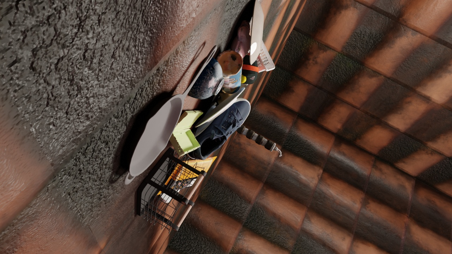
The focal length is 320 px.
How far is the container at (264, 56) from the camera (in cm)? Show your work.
Edges: (262, 41), (266, 71)
True size: about 11.2 cm
Size in the image = sqrt((266 - 262)^2 + (71 - 41)^2) = 30 px
Depth = focal length * true size / size in the image = 320 * 11.2 / 30 = 119.5 cm
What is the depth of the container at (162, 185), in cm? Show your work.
Edges: (187, 163), (150, 222)
True size: about 20.3 cm
Size in the image = sqrt((187 - 150)^2 + (222 - 163)^2) = 70 px
Depth = focal length * true size / size in the image = 320 * 20.3 / 70 = 92.8 cm
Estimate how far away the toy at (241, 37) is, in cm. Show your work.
Edges: (248, 22), (235, 51)
True size: about 9.4 cm
Size in the image = sqrt((248 - 235)^2 + (51 - 22)^2) = 32 px
Depth = focal length * true size / size in the image = 320 * 9.4 / 32 = 94.0 cm
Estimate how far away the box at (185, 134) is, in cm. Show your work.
Edges: (187, 110), (182, 155)
True size: about 12.7 cm
Size in the image = sqrt((187 - 182)^2 + (155 - 110)^2) = 45 px
Depth = focal length * true size / size in the image = 320 * 12.7 / 45 = 90.3 cm
